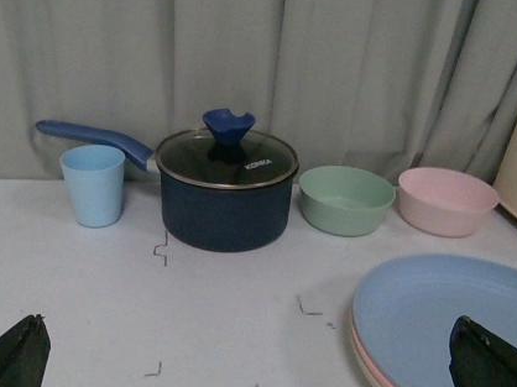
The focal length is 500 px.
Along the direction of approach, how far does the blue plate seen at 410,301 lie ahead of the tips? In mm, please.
Looking down the gripper's axis, the fingertips are behind the blue plate seen at 410,301 by 295 mm.
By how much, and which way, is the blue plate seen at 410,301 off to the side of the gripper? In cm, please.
Measured left/right from the fingertips, the blue plate seen at 410,301 sits 20.2 cm right.
